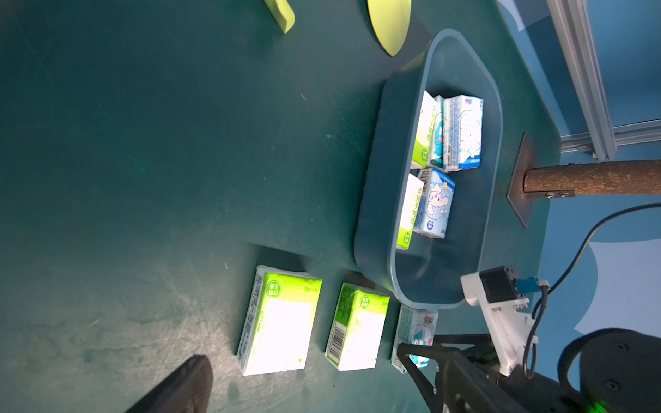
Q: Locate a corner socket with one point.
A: I can't spot any corner socket.
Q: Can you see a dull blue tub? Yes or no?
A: yes
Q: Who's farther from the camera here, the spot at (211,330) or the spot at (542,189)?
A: The spot at (542,189), I'd say.
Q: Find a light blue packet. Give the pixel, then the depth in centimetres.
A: (415,329), 27.7 centimeters
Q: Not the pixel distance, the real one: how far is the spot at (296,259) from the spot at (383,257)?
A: Around 7.6 centimeters, point to point.
